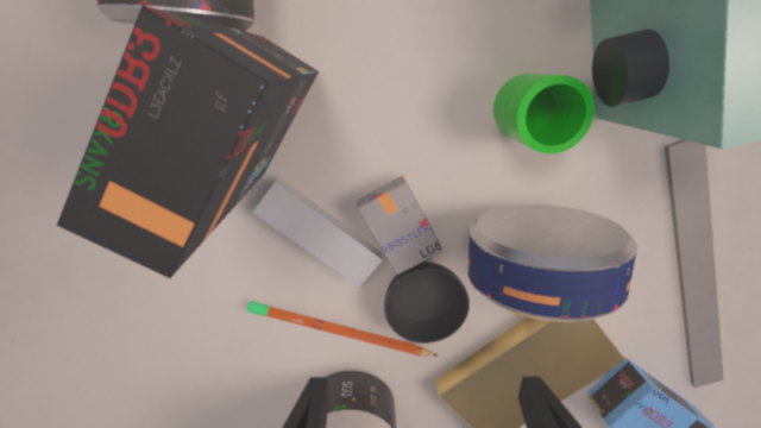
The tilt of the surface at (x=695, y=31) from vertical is 0 deg.
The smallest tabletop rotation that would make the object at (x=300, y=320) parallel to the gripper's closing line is 18 deg.
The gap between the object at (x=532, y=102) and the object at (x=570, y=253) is 0.040 m.
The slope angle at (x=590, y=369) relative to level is 0 deg.
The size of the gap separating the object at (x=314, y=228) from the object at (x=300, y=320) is 0.037 m.
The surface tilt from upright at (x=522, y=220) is 0 deg.
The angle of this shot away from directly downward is 20 deg.
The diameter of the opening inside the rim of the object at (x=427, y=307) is 0.053 m.
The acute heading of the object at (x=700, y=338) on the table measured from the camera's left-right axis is 71 deg.
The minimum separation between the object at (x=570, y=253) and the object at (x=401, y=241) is 0.016 m.
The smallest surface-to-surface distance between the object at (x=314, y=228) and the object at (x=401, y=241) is 0.004 m.
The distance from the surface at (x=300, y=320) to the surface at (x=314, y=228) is 0.070 m.
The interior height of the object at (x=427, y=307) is 0.018 m.
